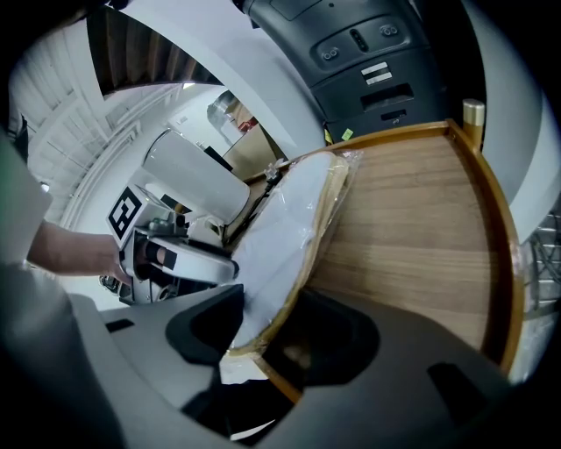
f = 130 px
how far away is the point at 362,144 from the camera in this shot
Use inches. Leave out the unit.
5.9
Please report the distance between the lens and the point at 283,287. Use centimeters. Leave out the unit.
9.2
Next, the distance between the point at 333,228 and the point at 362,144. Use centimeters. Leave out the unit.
13.3
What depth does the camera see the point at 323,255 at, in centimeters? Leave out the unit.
12.2
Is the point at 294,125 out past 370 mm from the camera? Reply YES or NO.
YES
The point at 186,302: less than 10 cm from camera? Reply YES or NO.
YES
